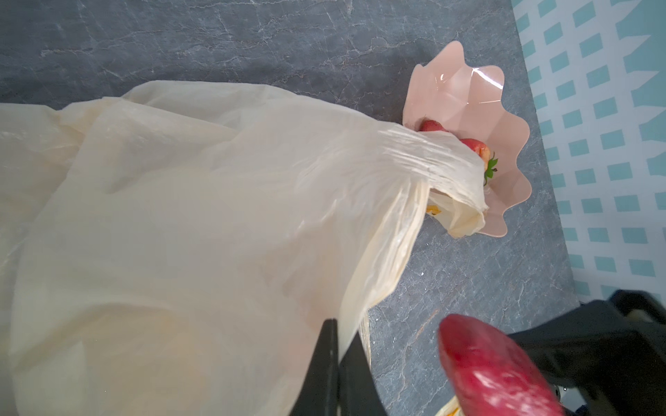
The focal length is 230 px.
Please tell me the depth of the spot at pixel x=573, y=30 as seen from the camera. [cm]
It's roughly 49.1cm from the lens.
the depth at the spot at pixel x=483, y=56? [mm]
Approximately 466mm.
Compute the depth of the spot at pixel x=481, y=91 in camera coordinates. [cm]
I'd estimate 37.1cm.
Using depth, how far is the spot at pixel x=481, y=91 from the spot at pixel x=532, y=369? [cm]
It comes to 38.0cm.
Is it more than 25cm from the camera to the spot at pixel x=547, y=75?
Yes.
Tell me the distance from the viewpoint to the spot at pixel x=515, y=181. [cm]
Its depth is about 37.2cm.
